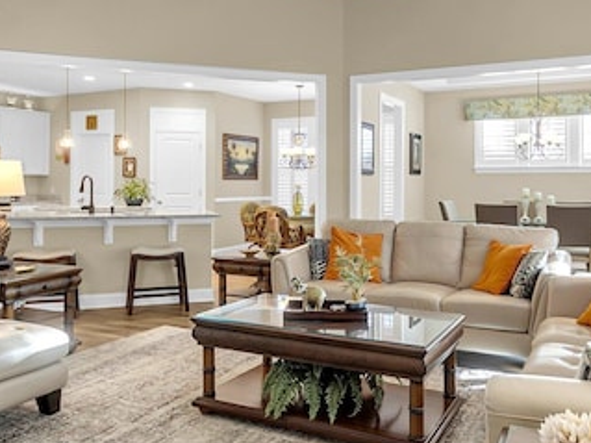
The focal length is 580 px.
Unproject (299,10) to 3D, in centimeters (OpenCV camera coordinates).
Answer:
(4, -207, 557)

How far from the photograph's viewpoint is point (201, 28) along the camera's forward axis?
5344mm

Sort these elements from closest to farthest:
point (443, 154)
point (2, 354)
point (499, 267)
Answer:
point (2, 354) < point (499, 267) < point (443, 154)

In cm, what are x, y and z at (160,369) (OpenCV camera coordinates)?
(-86, 94, 388)

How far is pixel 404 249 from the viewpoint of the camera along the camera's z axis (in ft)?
15.1

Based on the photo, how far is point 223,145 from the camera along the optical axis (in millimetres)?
9611

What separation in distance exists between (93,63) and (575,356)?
4.39 metres

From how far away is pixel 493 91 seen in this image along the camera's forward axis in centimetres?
837

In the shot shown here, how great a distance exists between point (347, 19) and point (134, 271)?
317 cm

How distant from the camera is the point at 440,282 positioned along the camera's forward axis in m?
4.43

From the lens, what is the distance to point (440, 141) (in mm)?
8931

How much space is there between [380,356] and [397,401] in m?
0.54

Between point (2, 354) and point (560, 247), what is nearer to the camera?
point (2, 354)

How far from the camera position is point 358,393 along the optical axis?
294 cm

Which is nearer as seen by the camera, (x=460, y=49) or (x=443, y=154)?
(x=460, y=49)

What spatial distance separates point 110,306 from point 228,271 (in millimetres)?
1388

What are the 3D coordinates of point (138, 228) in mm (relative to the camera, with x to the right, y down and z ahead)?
(-1512, 56, 5740)

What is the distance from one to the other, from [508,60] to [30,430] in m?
4.47

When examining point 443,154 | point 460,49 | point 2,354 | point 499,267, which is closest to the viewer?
point 2,354

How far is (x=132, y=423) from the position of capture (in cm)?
307

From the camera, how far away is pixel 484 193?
8.64m

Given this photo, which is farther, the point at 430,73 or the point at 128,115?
the point at 128,115

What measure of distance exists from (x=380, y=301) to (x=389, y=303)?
2.6 inches
